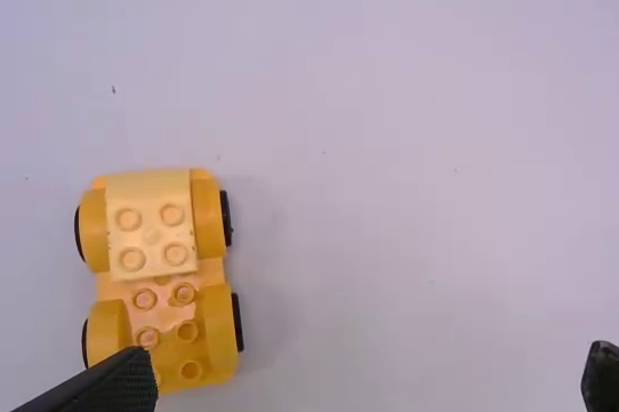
* **the paler yellow studded brick at pixel (152, 226) lateral side vs the fingertips:** Left.
* **fingers to the paler yellow studded brick at pixel (152, 226) forward along the tool axis:** 9cm.
